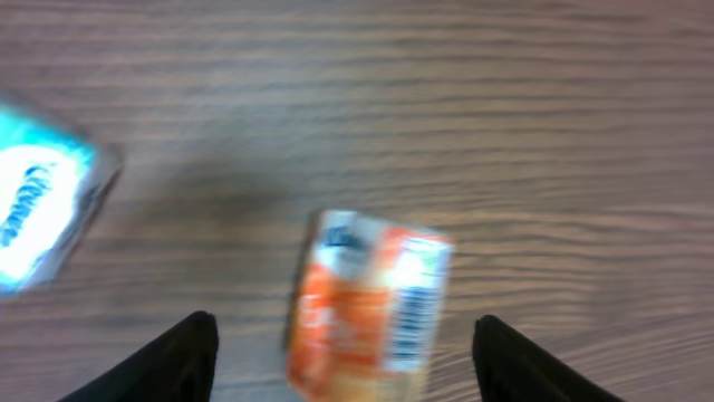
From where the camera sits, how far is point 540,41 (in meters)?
0.202

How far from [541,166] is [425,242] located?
0.085m

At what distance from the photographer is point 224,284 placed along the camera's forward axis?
15.5cm

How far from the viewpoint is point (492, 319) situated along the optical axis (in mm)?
88

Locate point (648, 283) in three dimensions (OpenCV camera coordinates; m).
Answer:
(0.188, 0.053, 0.228)

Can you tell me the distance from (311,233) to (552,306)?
0.147 metres

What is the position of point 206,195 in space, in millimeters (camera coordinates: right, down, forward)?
(-62, -1, 152)

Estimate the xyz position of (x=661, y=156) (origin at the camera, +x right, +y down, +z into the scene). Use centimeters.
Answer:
(19.8, -2.7, 23.0)

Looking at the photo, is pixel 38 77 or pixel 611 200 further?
pixel 611 200

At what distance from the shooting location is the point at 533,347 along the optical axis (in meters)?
0.072

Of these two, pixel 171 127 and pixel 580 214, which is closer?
pixel 171 127

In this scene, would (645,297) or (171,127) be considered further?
(645,297)

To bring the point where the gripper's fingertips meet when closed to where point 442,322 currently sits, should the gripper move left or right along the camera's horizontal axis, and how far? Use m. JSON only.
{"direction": "right", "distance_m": 0.046}

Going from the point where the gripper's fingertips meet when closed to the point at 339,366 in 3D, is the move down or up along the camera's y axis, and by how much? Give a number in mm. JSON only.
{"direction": "down", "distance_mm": 39}

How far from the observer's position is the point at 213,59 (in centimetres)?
15.2

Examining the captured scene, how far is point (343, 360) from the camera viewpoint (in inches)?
6.30

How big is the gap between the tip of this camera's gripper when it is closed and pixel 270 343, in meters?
0.081

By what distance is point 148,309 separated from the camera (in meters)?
0.146

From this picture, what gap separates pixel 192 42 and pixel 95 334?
0.405 feet

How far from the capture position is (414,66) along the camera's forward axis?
0.179m

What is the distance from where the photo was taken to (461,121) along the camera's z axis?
0.614ft

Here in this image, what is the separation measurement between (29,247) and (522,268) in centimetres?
22.5

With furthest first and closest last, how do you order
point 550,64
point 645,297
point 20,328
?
1. point 645,297
2. point 550,64
3. point 20,328

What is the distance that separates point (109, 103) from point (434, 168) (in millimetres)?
145

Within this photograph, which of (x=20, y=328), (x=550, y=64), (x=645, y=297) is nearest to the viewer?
(x=20, y=328)

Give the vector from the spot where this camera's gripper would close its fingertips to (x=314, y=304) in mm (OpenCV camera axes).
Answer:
(-18, 12, 67)

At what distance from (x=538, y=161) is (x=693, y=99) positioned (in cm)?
13.6
